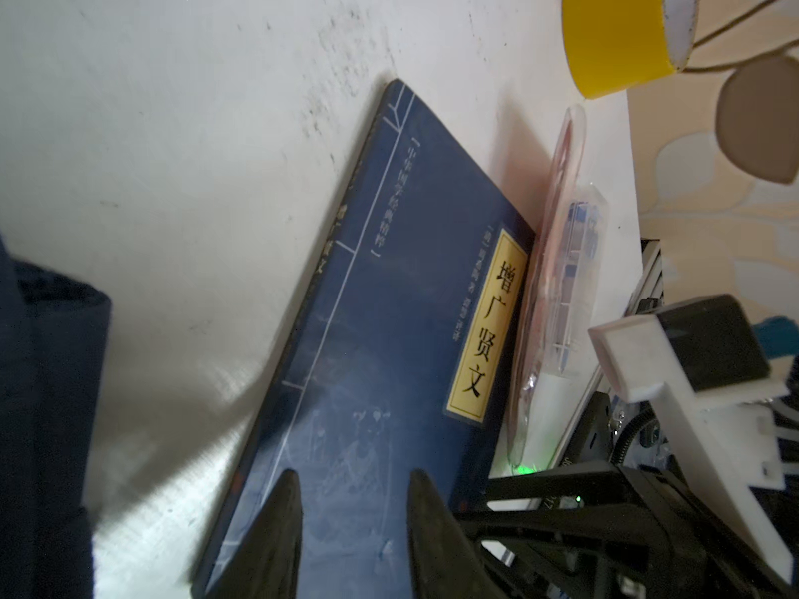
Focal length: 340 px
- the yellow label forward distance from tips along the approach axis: 87 mm
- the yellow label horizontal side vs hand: Right
